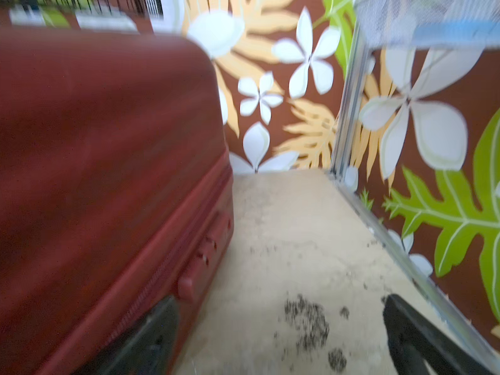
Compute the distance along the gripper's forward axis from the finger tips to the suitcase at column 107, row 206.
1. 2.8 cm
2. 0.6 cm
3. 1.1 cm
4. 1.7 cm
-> 1. 2.8 cm
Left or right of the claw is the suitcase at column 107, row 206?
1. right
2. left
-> 2. left
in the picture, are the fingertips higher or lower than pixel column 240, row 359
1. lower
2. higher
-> 2. higher
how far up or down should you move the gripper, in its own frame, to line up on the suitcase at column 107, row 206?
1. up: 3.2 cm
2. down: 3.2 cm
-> 1. up: 3.2 cm
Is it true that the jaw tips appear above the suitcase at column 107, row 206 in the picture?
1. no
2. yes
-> 1. no
